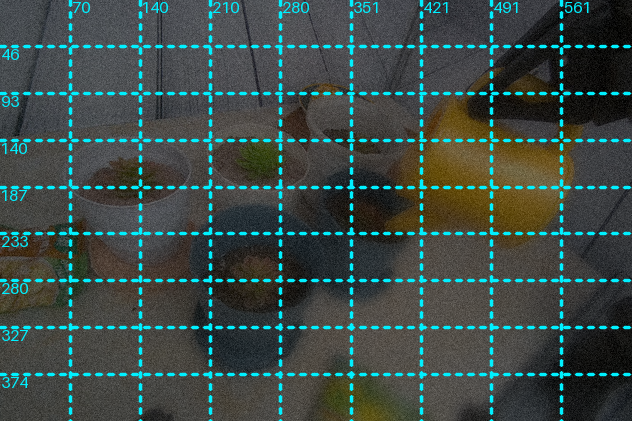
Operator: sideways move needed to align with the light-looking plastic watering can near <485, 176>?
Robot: 147 millimeters to the right, approximately.
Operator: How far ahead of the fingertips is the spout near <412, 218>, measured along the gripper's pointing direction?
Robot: Something like 242 millimeters.
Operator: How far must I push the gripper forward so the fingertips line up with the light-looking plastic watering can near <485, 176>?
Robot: Around 187 millimeters to go.
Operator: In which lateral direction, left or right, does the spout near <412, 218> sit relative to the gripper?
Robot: Pretty sure it's right.
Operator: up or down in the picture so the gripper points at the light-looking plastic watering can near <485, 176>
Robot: Shift up.
